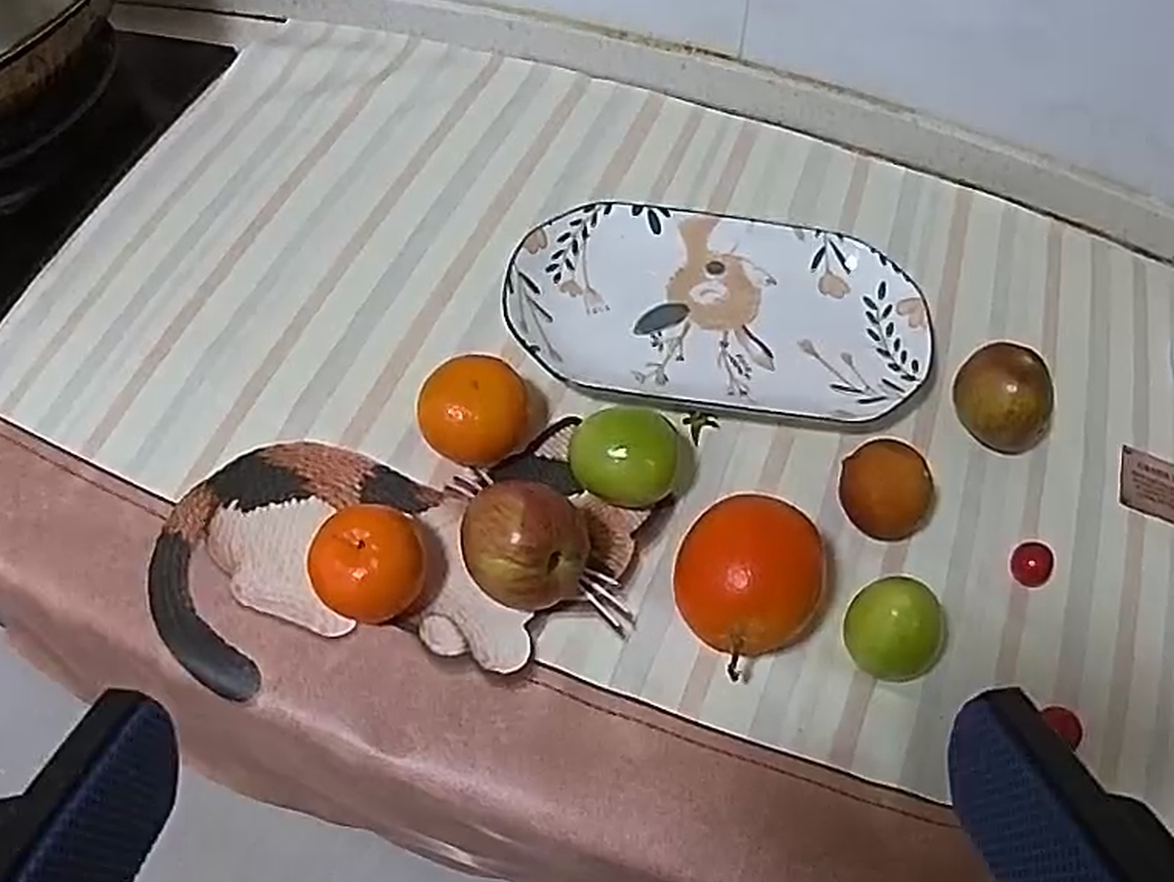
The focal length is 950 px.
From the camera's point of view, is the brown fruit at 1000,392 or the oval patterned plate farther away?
The oval patterned plate.

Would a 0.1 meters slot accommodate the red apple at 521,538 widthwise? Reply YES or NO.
YES.

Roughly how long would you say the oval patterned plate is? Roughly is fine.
0.28 meters.

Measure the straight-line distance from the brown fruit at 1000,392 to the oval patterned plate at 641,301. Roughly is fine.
0.24 meters.

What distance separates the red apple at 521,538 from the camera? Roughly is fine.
0.46 meters.

